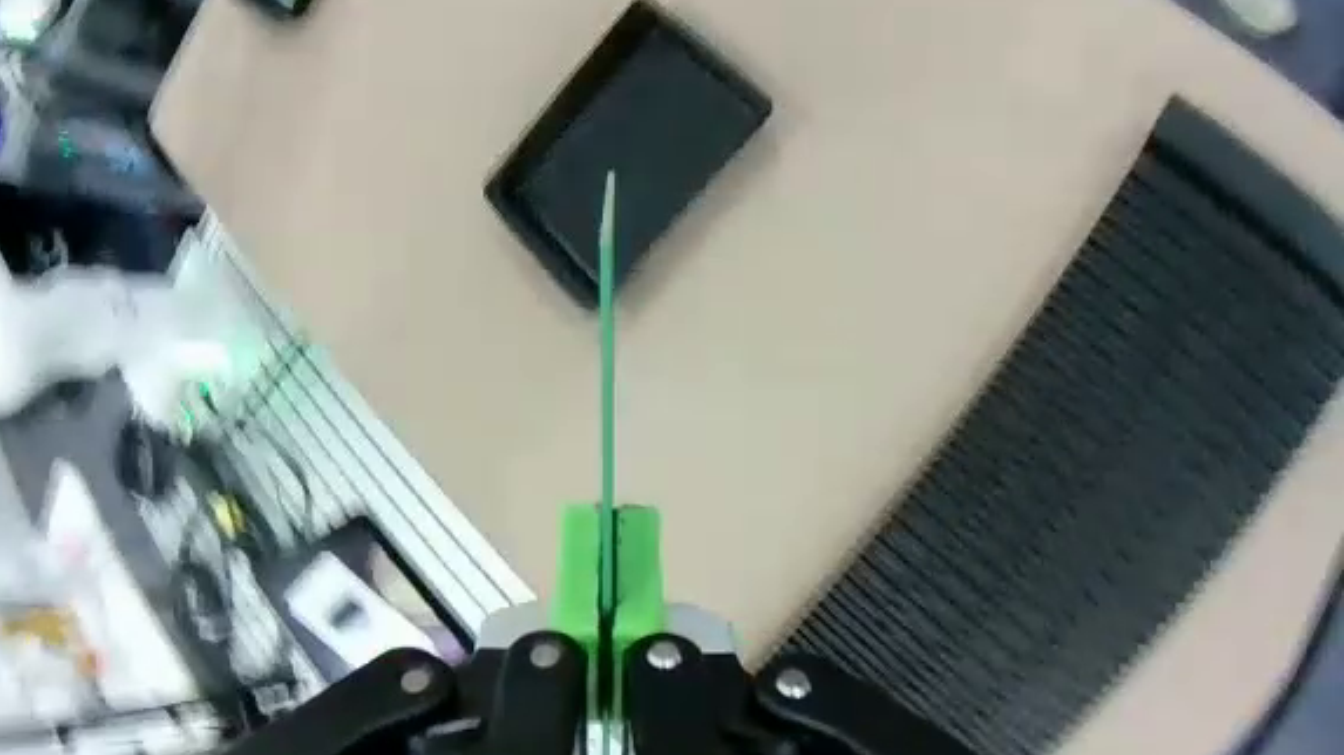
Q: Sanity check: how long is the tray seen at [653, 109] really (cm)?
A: 19 centimetres.
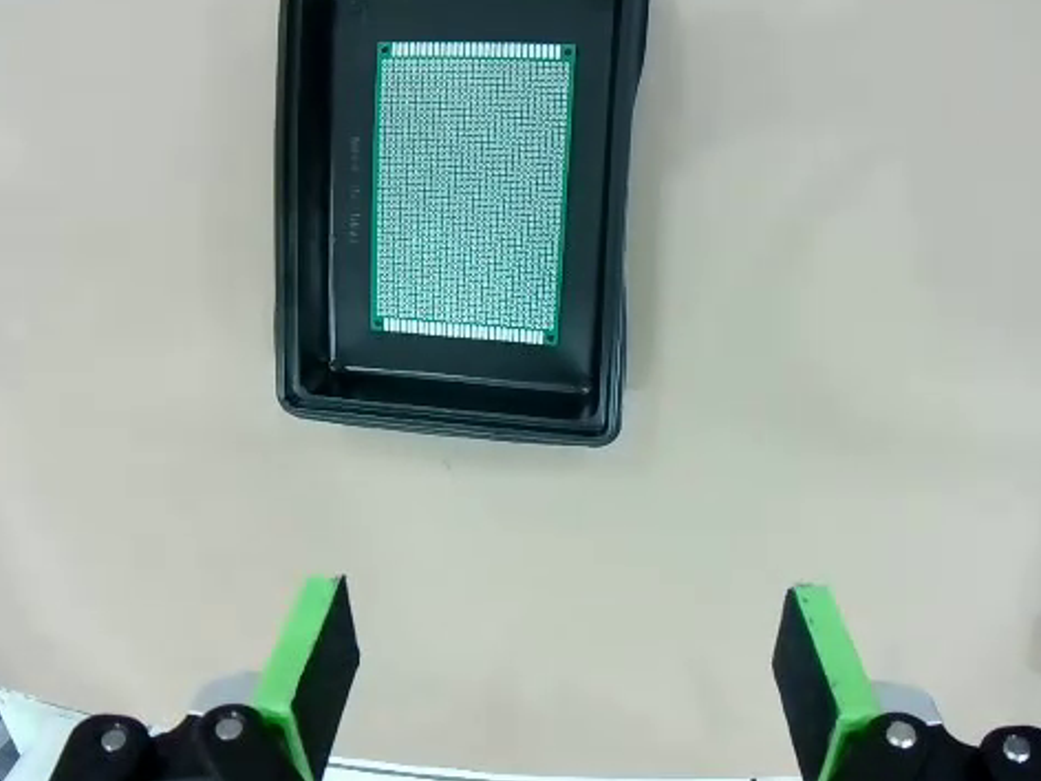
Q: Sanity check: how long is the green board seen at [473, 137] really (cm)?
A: 12 centimetres.
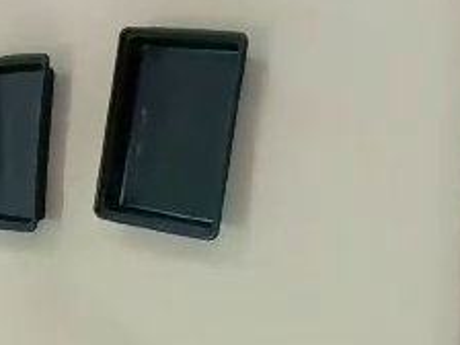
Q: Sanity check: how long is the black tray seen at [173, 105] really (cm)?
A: 19 centimetres.
